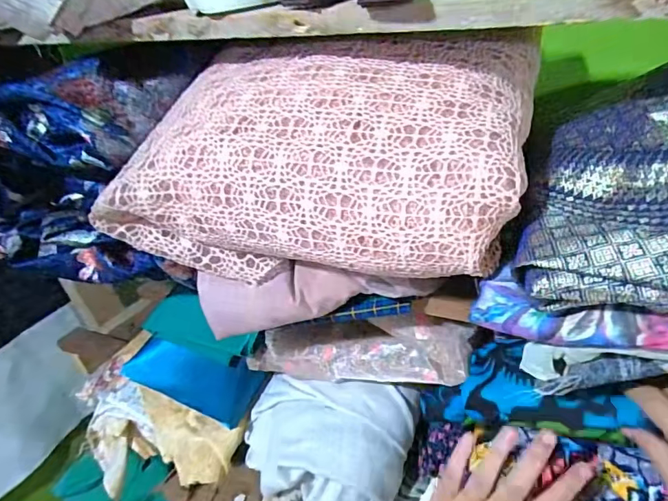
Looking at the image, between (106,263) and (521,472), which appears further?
(106,263)

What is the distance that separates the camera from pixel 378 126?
0.970 feet

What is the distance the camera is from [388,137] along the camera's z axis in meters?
0.290

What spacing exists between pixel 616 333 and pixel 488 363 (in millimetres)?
151

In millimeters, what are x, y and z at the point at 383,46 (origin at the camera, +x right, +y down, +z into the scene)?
(38, -154, 345)

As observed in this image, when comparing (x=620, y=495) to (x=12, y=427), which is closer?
(x=620, y=495)

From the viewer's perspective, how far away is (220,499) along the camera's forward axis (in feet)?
2.491

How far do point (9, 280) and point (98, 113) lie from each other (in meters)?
0.626

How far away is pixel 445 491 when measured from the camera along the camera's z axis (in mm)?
341

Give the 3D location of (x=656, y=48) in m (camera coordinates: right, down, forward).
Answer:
(0.365, -0.229, 0.487)

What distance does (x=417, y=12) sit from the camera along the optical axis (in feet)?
0.916

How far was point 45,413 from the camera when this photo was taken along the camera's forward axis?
0.902 metres

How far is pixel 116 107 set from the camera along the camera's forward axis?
0.418 m

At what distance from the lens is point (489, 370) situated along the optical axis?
385mm

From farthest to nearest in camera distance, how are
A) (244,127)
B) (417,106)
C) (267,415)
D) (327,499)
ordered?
(267,415) → (327,499) → (244,127) → (417,106)

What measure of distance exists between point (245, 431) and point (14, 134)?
37.3 cm

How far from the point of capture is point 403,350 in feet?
1.386

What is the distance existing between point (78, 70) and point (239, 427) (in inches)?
15.59

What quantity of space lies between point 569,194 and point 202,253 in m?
0.281

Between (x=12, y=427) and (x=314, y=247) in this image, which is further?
(x=12, y=427)

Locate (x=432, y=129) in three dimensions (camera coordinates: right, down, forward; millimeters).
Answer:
(62, -76, 283)

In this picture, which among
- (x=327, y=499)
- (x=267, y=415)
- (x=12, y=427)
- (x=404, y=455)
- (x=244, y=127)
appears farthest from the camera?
(x=12, y=427)

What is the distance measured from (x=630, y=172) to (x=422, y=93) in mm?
144
